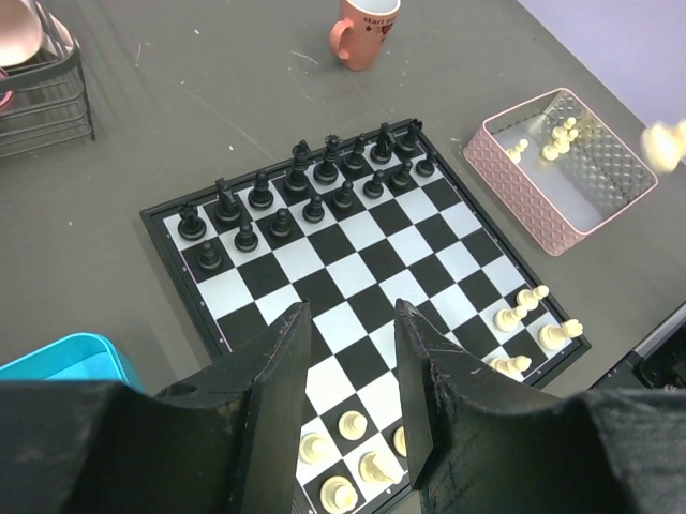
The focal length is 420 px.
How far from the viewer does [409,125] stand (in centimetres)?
44.2

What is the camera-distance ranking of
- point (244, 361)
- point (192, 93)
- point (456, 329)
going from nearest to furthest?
point (244, 361) → point (456, 329) → point (192, 93)

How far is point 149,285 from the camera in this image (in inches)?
14.29

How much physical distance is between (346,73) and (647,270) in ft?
1.461

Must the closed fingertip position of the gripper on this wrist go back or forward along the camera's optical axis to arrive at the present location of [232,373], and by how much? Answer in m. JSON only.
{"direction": "back", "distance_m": 0.065}

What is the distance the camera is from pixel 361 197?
427mm

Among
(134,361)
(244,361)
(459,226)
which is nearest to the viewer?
(244,361)

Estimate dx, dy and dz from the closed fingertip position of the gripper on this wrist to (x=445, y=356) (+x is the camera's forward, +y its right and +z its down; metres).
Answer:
(-0.055, 0.021, 0.003)

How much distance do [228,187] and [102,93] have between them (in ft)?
0.723

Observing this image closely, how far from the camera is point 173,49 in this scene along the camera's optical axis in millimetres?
495

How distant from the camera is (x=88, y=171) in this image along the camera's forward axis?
40.0 cm

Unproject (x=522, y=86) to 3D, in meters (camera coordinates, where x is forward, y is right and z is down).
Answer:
(0.610, 0.256, -0.252)

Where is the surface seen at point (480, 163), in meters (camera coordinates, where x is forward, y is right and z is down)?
(0.499, 0.158, -0.113)

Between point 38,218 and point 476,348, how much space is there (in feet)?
1.345

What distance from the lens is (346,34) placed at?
490 millimetres

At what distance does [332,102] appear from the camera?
51.2 centimetres

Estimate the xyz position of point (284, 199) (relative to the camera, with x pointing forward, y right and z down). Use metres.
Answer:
(0.407, -0.062, -0.056)

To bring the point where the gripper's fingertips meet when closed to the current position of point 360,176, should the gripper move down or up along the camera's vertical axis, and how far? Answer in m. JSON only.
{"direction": "up", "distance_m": 0.105}

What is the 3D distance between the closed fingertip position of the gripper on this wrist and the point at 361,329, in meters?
0.220

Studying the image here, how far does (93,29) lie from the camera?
48.2 centimetres

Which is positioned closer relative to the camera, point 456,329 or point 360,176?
point 456,329

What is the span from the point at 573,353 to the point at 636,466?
1.393 ft

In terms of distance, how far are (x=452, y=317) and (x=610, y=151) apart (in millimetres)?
342

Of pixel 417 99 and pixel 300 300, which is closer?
pixel 300 300

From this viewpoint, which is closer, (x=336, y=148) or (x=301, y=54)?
(x=336, y=148)

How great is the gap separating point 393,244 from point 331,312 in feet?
0.314

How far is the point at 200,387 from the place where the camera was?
0.074 meters
